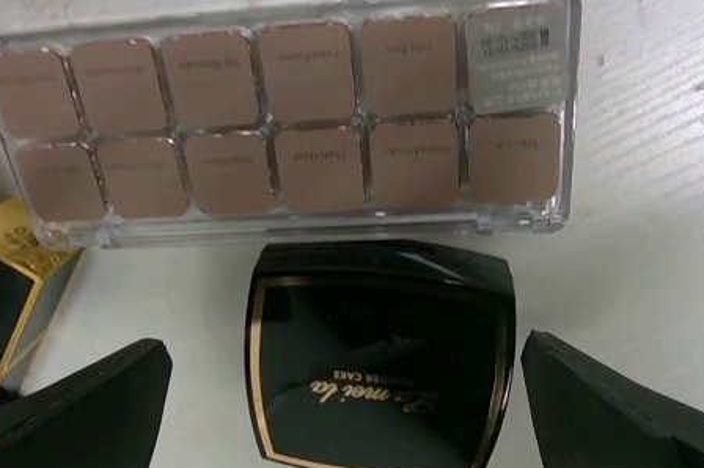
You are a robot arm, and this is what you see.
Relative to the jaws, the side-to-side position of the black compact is 0.8 centimeters to the right.
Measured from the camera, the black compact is 14.7 centimeters away.
